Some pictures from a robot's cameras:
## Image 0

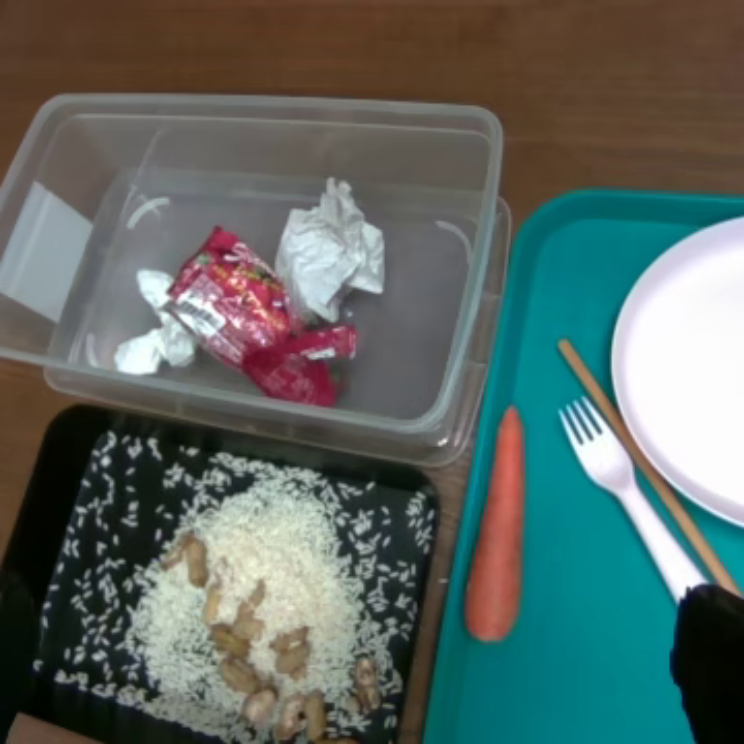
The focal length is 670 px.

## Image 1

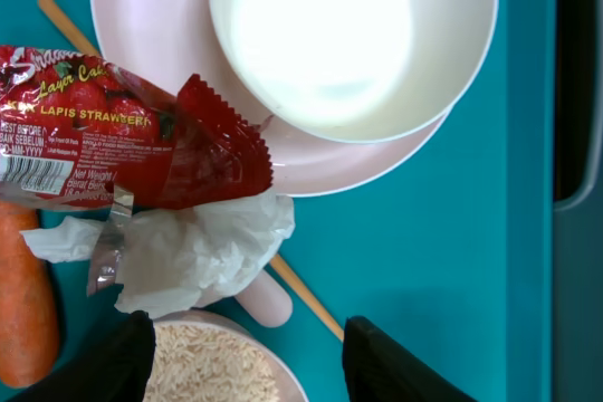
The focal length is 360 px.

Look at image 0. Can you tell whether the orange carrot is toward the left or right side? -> right
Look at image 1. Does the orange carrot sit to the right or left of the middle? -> left
